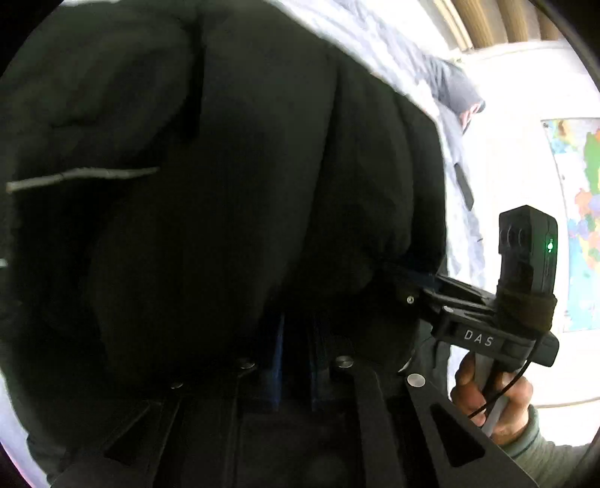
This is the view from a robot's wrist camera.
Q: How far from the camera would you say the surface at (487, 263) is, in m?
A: Roughly 0.654m
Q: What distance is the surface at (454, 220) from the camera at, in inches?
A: Roughly 20.6in
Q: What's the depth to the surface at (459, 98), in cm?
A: Roughly 52.4cm
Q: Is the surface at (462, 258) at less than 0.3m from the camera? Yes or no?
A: No
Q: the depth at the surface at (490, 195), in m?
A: Roughly 0.644m
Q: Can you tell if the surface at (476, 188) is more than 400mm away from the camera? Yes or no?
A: Yes
